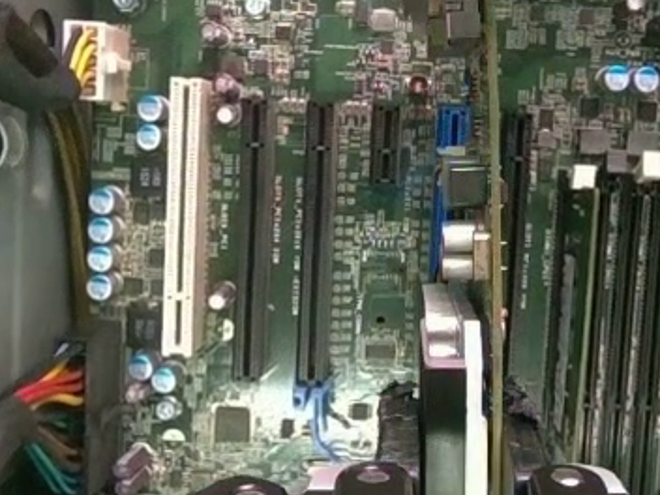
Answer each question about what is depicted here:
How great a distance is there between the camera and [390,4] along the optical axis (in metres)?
0.23

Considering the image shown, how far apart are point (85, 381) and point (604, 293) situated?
163 millimetres

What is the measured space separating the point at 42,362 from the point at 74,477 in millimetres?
36

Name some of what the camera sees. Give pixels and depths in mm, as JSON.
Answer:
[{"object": "gpu", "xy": [456, 452], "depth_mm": 132}]

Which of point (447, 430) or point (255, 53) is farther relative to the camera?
point (255, 53)

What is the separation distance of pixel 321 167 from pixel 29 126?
0.09m

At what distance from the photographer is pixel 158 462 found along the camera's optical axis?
25.8 centimetres

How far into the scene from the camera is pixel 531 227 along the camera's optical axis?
0.763 feet

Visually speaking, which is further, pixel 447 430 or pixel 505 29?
pixel 505 29

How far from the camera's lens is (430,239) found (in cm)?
23.4

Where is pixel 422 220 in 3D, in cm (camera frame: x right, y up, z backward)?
(3.0, 0.9, -23.7)

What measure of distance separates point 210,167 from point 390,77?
0.06 meters

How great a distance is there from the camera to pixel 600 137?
0.732 ft

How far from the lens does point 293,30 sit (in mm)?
233

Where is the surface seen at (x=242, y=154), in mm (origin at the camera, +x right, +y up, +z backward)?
(-27, 30, -238)

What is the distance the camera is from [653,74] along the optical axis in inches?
8.42

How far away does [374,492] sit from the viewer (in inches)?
4.09

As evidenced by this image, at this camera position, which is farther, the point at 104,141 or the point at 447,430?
the point at 104,141
